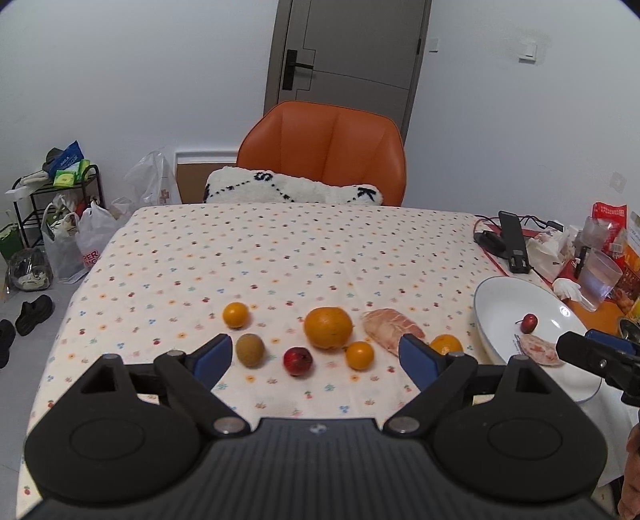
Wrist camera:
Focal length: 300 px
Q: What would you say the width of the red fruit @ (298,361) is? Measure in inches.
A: It measures about 1 inch.
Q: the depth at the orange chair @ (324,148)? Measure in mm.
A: Approximately 821 millimetres.
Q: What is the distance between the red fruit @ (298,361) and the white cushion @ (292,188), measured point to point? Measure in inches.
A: roughly 23 inches
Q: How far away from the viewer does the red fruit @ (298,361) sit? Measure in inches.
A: Depth: 9 inches.
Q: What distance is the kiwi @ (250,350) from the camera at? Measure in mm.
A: The depth is 234 millimetres.
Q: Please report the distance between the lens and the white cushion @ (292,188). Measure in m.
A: It's roughly 0.75 metres from the lens.
